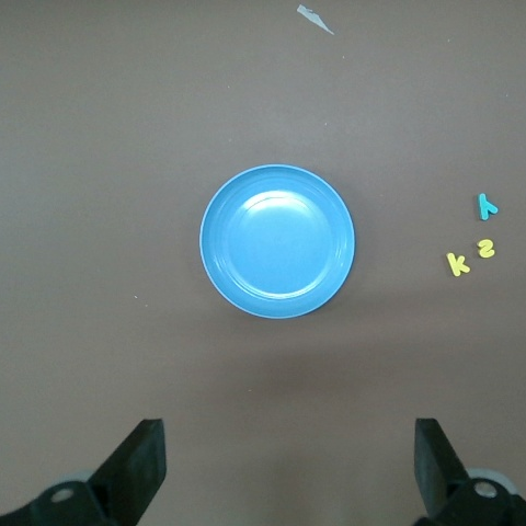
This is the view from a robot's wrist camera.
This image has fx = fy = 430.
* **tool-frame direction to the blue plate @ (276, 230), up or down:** up
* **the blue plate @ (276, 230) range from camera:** 55.9cm
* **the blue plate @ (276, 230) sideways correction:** 4.5cm to the left
